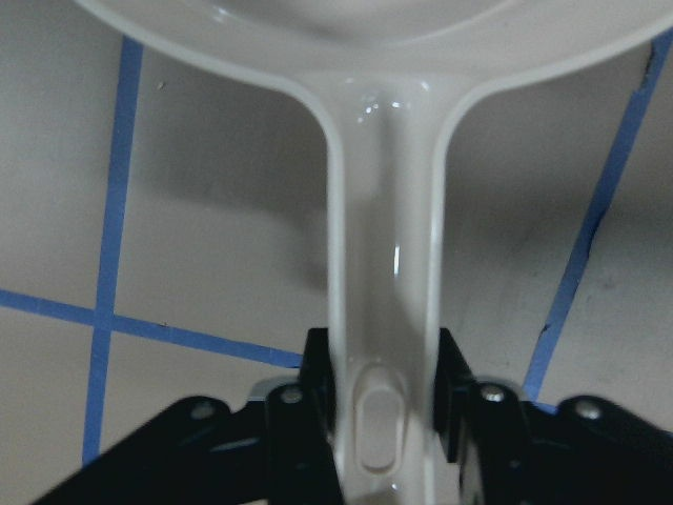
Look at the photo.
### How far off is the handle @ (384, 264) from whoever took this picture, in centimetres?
16.2 cm

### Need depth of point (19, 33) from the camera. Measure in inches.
9.3 in

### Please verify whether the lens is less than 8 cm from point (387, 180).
No

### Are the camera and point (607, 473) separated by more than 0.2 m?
No

